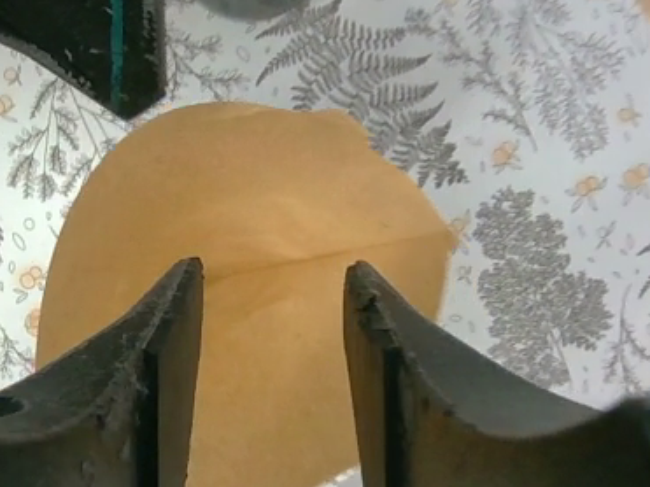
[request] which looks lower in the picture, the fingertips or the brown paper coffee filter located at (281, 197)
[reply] the fingertips
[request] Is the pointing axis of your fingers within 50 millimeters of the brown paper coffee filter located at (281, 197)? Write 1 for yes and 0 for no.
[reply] 1
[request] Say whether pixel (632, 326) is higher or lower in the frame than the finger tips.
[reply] lower
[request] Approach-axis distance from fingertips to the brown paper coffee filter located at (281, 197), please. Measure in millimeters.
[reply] around 48 millimeters
